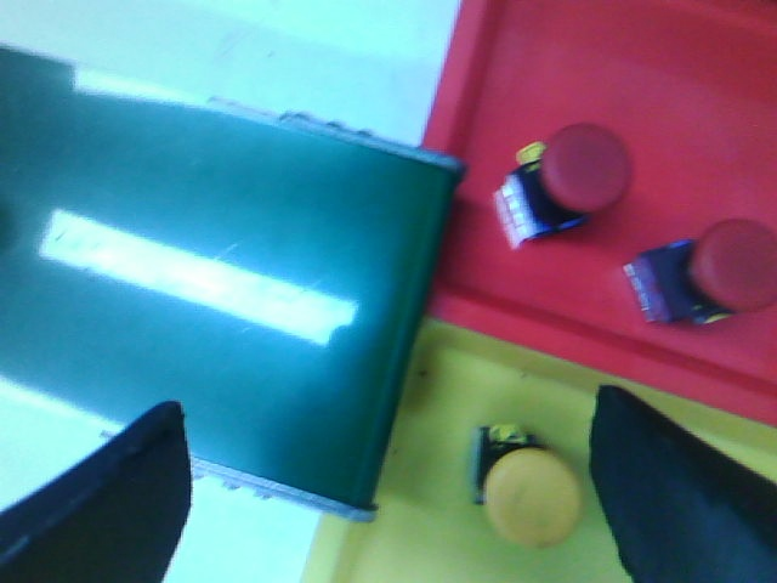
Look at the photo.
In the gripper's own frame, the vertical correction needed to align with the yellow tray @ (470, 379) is 8.9 cm down.
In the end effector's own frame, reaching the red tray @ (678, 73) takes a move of 15.7 cm to the right, 5.9 cm up and 25.5 cm forward.
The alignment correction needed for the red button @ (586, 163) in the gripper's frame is 7.9 cm to the right and 2.8 cm up.
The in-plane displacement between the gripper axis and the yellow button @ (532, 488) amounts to 5.4 cm to the right and 9.0 cm down.
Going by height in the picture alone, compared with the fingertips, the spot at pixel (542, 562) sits lower.
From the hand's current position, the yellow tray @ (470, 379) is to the right.
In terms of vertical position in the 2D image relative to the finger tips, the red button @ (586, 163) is further up.
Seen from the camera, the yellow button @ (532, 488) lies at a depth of 23.7 cm.
